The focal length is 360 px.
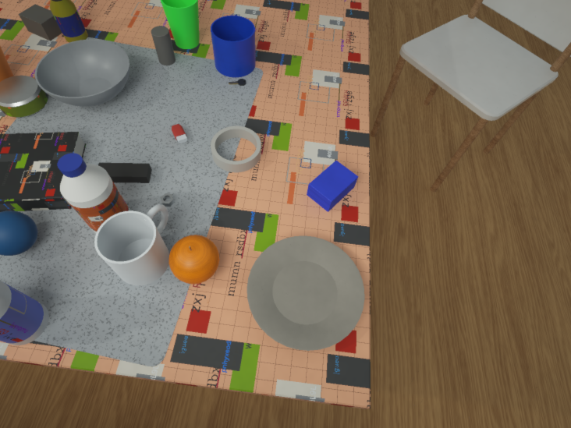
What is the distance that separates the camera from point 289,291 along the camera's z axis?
54.8 cm

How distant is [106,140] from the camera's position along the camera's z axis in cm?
67.7

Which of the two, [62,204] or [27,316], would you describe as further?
[62,204]

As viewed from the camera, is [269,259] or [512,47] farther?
[512,47]

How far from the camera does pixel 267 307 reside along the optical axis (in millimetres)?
529

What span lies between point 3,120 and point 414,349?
4.236 feet

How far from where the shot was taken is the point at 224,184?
2.111 feet

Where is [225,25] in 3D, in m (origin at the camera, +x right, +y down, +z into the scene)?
(-0.128, -0.399, 0.767)

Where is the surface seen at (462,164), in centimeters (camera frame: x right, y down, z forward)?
(81.2, -22.9, 166.8)

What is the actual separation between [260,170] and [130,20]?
1.770 feet

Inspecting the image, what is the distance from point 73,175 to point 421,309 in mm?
1206

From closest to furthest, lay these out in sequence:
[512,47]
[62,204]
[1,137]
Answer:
[62,204], [1,137], [512,47]

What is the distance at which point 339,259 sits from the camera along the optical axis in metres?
0.569

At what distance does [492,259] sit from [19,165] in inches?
60.14

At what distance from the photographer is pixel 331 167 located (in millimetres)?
633

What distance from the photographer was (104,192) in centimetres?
50.0

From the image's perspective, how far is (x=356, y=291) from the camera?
54.4cm
